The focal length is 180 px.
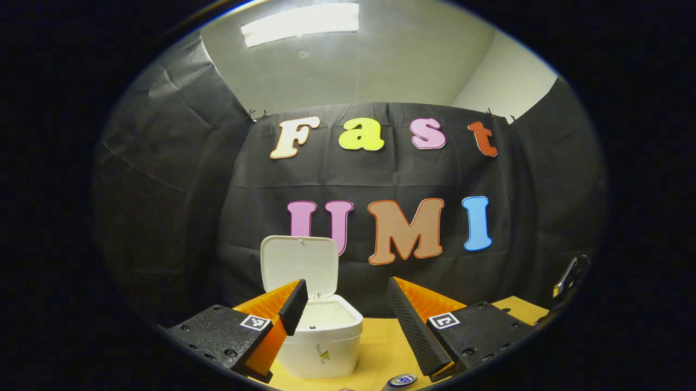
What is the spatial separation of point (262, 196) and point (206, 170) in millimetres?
328

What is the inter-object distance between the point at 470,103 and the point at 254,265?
7.141 ft

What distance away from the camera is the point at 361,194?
0.723 m

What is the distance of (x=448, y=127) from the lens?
0.721 m

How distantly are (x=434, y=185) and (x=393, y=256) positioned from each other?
1.245 ft

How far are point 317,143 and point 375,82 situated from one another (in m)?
1.472

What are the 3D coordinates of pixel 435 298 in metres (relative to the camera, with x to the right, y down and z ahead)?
(0.061, 0.080, 0.088)

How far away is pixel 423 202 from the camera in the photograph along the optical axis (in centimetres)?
66.2

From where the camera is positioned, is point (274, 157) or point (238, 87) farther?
point (238, 87)

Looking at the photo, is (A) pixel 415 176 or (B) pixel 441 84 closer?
(A) pixel 415 176

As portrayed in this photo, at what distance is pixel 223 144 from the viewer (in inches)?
26.63

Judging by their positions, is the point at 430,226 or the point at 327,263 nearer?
the point at 327,263

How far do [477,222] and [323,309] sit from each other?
0.695m

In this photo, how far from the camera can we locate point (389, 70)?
4.421 ft

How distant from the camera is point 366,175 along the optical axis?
29.33 inches

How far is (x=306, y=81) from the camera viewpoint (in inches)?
60.71

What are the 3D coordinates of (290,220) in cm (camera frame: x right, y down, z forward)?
(-25.8, 12.1, 74.2)

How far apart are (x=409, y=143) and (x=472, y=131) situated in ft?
1.326

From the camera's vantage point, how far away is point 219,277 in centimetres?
62.8

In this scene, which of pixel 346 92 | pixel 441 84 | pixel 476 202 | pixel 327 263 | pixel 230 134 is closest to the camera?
pixel 327 263

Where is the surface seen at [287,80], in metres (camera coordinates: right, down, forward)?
(-0.708, -1.563, 1.477)

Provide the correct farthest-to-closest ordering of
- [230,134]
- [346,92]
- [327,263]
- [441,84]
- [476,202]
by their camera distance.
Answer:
[346,92] → [441,84] → [230,134] → [476,202] → [327,263]

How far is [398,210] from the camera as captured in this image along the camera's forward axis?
0.669m
